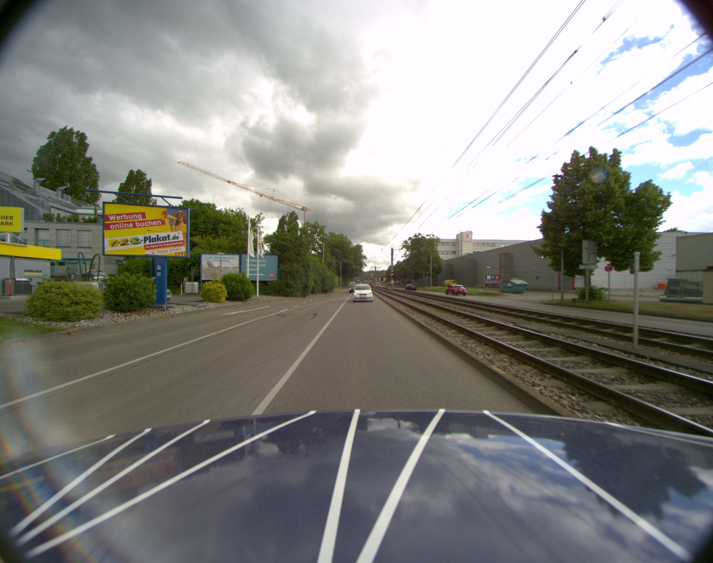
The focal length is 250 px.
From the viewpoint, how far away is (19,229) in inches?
629

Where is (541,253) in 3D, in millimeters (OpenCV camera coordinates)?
(15715, -2679, 21419)

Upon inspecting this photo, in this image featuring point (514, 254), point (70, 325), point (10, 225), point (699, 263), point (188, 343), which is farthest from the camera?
point (514, 254)

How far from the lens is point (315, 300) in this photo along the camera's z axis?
25.5 metres

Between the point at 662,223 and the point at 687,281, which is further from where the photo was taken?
the point at 687,281

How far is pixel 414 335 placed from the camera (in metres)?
8.06

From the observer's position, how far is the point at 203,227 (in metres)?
43.5

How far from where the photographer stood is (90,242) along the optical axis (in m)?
27.0

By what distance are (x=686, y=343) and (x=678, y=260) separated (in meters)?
22.5

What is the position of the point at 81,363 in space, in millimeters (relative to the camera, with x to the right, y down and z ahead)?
(-6016, 1731, 5454)

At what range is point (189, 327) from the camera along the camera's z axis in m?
9.83

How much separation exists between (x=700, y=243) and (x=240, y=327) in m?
32.7

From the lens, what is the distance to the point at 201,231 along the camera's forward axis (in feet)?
142

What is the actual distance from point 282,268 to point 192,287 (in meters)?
8.16

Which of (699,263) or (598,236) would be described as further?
(699,263)

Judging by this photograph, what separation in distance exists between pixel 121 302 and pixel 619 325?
20244mm

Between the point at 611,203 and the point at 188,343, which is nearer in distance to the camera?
the point at 188,343

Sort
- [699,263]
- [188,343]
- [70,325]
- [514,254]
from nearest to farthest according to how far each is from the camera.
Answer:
[188,343] < [70,325] < [699,263] < [514,254]

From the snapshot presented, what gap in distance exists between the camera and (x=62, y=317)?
8.07 m

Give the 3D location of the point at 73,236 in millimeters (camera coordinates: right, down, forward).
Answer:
(-30178, -5068, 26582)

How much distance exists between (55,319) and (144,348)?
4266 millimetres

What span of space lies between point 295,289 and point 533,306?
21730 millimetres

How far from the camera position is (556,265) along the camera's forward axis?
20911 millimetres
